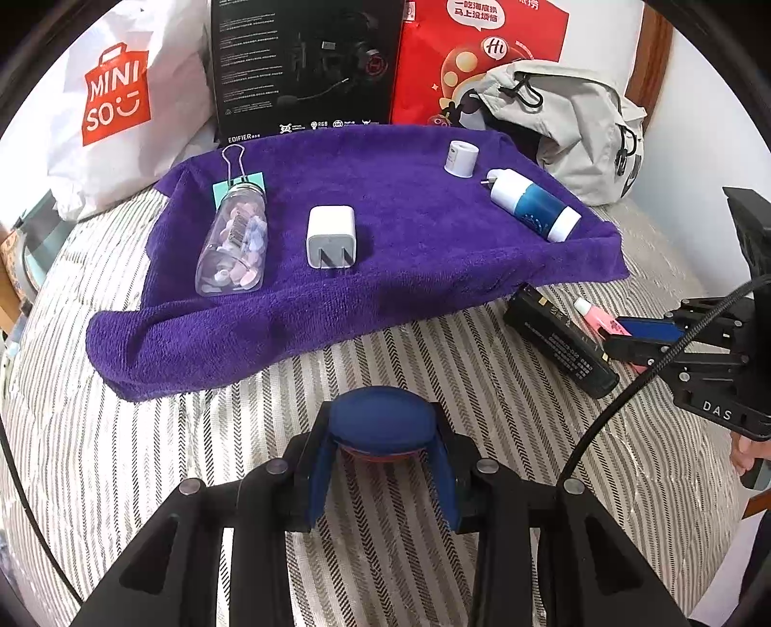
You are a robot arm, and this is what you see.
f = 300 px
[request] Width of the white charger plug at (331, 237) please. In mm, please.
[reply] I'd say 27 millimeters.
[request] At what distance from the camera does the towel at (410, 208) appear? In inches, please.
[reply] Somewhere near 8.3 inches.
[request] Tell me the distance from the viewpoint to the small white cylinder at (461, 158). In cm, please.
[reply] The camera is 23.9 centimeters from the small white cylinder at (461, 158).
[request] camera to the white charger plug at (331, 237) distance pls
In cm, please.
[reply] The depth is 15.0 centimeters.
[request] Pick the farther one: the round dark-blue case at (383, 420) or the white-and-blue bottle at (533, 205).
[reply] The white-and-blue bottle is farther.
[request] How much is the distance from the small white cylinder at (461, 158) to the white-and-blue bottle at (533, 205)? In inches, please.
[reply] Approximately 3.5 inches.
